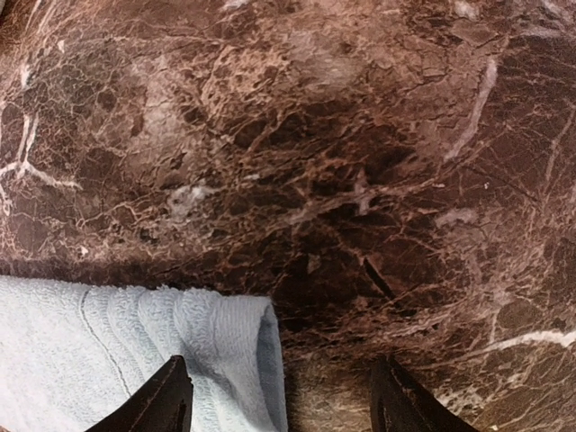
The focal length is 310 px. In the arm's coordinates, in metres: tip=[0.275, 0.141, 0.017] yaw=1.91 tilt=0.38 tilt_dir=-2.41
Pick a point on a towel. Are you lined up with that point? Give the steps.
Towel: at (81, 346)
Spot straight below the gripper: (281, 370)
Offset right in the image: about -0.092 m
Offset up in the image: about -0.007 m, ignoring height (the point only appears above the landing spot because of the viewpoint)
Image right, in the arm's axes = (cos(yaw), sin(yaw)) = (cos(1.91), sin(1.91)) = (-0.333, 0.943)
Image up, in the arm's axes = (-sin(yaw), cos(yaw)) = (-0.943, -0.333)
Move = offset right * image right + offset up * image up = -0.092 * (-0.333, 0.943) + (-0.007) * (-0.943, -0.333) = (0.037, -0.084) m
Goal = tip + move = (0.275, 0.141) + (0.037, -0.084) = (0.312, 0.057) m
Distance to move = sqrt(0.037^2 + (-0.084)^2) = 0.092 m
Lined up (within 0.02 m)? 0.092 >= 0.02, so no
